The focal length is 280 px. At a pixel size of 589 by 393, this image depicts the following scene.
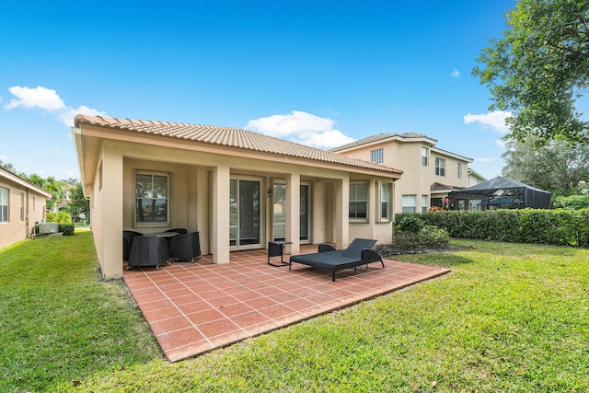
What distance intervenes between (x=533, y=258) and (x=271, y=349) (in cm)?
1028

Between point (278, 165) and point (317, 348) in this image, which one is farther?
point (278, 165)

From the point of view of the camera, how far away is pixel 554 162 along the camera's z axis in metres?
29.1

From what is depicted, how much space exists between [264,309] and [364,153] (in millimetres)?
21180

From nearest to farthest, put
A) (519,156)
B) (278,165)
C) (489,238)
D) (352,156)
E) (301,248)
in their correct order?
(278,165)
(301,248)
(489,238)
(352,156)
(519,156)

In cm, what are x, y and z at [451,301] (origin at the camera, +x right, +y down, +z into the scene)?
(285, 190, 504)

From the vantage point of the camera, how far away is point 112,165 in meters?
6.42

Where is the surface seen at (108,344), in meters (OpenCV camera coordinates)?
(-2.28, 1.81, 3.39)

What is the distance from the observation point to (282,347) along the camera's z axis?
3344mm

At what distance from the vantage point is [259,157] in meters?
8.44

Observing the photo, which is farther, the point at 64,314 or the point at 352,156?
the point at 352,156

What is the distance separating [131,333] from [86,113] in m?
5.13

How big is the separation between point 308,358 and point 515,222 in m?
14.9

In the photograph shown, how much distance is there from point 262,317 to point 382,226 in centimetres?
964

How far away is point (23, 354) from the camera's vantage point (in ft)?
10.3

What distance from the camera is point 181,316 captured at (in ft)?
14.0

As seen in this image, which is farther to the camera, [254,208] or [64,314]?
[254,208]

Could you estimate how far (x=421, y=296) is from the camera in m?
5.30

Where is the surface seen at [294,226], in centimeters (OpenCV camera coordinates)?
(-2, 105, 960)

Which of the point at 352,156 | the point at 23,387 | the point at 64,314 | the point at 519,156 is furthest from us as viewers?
the point at 519,156

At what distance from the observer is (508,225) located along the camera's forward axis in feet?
45.1

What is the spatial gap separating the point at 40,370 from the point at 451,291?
6.43 metres

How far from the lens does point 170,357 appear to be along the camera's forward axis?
307cm
